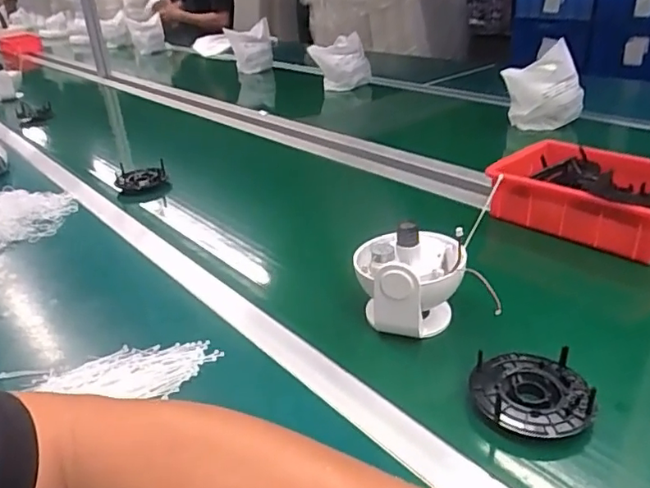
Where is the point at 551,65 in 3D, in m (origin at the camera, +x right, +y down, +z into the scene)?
(0.468, -0.371, 1.197)

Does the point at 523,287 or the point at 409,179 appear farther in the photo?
the point at 409,179

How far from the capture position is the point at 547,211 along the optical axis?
0.792 m

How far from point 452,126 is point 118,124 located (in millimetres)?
1158

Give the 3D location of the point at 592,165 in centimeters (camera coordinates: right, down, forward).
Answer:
(39.8, -11.7, 86.2)

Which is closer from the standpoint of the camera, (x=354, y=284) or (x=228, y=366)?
(x=228, y=366)

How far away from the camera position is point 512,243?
2.805 feet

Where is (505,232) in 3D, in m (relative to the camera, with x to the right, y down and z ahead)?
(0.268, -0.016, 0.856)

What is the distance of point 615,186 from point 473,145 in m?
1.042

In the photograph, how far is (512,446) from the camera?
48.6 centimetres

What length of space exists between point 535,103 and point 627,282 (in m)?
0.563

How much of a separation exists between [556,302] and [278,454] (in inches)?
24.89

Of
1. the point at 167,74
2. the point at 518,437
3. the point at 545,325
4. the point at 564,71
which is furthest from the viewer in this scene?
the point at 167,74

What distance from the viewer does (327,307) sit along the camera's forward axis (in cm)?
118.4

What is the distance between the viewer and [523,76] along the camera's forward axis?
1.208 m

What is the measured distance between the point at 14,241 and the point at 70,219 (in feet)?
0.310

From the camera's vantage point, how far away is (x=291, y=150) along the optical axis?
130.7cm

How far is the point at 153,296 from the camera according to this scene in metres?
0.704

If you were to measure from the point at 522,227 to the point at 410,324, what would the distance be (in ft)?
1.083

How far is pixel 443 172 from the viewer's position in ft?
3.387

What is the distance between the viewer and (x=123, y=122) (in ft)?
6.393

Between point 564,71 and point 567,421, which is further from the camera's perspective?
point 564,71

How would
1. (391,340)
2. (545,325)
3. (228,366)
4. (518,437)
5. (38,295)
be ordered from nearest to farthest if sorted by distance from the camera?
(518,437)
(228,366)
(38,295)
(545,325)
(391,340)
